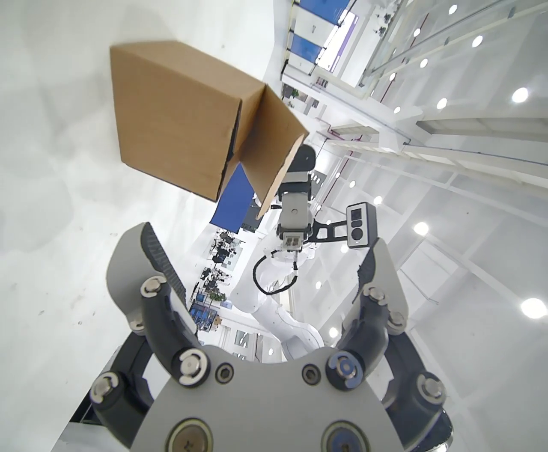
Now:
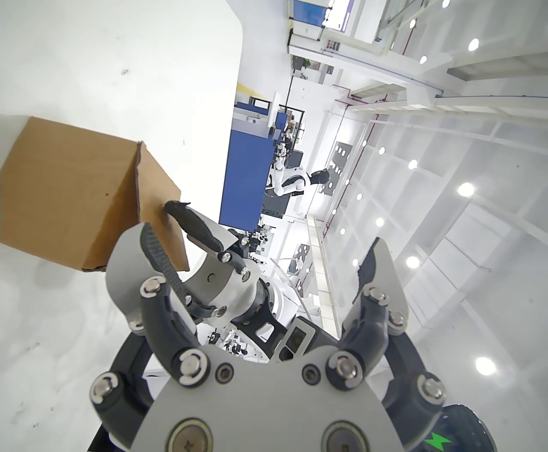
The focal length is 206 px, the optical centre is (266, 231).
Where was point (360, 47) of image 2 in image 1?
[345, 88]
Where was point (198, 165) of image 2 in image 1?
hidden
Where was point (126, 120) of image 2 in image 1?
hidden
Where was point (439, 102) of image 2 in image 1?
[406, 149]
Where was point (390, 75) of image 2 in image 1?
[367, 118]
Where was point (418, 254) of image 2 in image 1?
hidden
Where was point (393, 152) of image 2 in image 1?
[362, 187]
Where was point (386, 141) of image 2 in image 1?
[356, 176]
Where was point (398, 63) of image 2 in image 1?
[376, 109]
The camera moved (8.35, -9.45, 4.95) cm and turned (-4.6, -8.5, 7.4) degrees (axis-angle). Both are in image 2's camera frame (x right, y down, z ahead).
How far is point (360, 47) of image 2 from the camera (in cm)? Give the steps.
In image 1: (345, 88)
Lens distortion: too large to triangulate
Estimated depth ~ 585.8 cm
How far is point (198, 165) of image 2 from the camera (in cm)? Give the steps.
In image 1: hidden, so can't triangulate
Estimated depth ~ 43.4 cm
